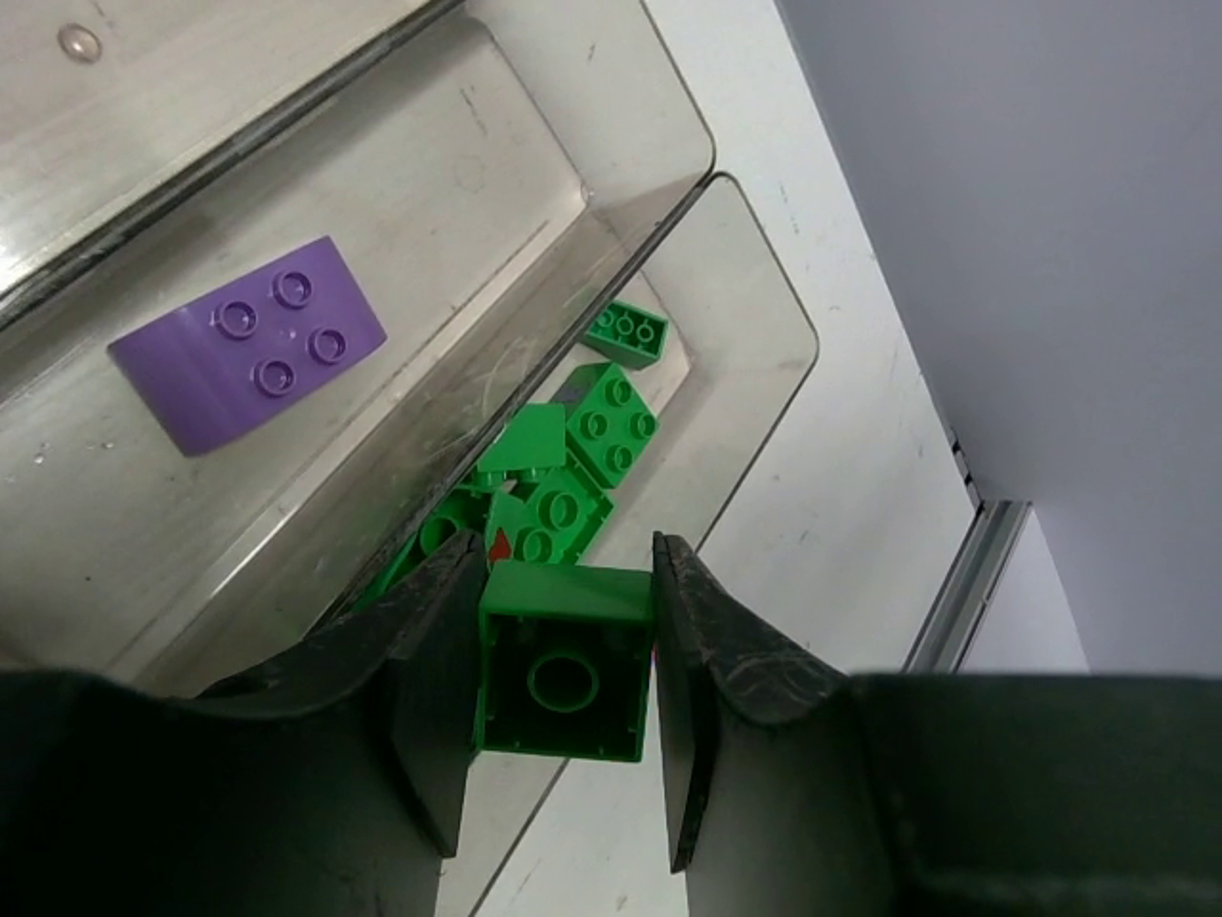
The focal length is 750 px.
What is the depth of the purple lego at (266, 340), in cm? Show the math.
True span: about 5.9 cm
Edge pixels: (148, 404), (360, 291)
Apparent span = sqrt((360 - 148)^2 + (404 - 291)^2) = 240 px
Distance = focal length * true span / apparent span = 750 * 5.9 / 240 = 18.4 cm
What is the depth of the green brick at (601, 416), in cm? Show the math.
True span: about 3.8 cm
Edge pixels: (572, 374), (633, 462)
Apparent span = sqrt((633 - 572)^2 + (462 - 374)^2) = 107 px
Distance = focal length * true span / apparent span = 750 * 3.8 / 107 = 26.6 cm
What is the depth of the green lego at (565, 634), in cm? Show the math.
True span: about 3.5 cm
Edge pixels: (557, 754), (570, 566)
Apparent span = sqrt((570 - 557)^2 + (754 - 566)^2) = 188 px
Distance = focal length * true span / apparent span = 750 * 3.5 / 188 = 14.0 cm
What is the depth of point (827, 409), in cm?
38.2
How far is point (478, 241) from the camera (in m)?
0.25
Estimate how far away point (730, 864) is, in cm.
7.0
